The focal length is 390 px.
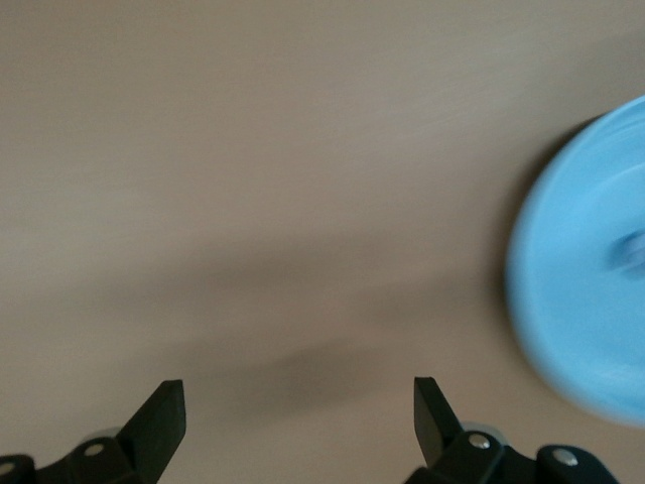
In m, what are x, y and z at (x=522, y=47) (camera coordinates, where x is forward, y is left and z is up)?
(0.225, -0.115, 0.114)

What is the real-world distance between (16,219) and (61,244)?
0.032 metres

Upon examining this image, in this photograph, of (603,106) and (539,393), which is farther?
(539,393)

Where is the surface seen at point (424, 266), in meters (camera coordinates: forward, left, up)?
(0.244, -0.063, -0.014)

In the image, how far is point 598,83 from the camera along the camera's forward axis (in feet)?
0.743

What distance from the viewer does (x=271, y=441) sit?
0.265 metres

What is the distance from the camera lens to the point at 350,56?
228 mm

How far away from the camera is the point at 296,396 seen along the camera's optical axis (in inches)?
10.24

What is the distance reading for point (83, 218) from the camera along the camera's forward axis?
0.807 ft

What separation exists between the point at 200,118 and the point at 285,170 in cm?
6.1

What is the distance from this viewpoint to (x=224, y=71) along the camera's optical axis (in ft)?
0.758

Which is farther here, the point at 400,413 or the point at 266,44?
the point at 400,413

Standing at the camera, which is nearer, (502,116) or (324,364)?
(502,116)

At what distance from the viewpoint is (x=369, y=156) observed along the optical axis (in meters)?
0.236

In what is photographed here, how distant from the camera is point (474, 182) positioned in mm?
236

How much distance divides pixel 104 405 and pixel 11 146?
0.179m

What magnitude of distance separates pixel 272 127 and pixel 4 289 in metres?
0.206
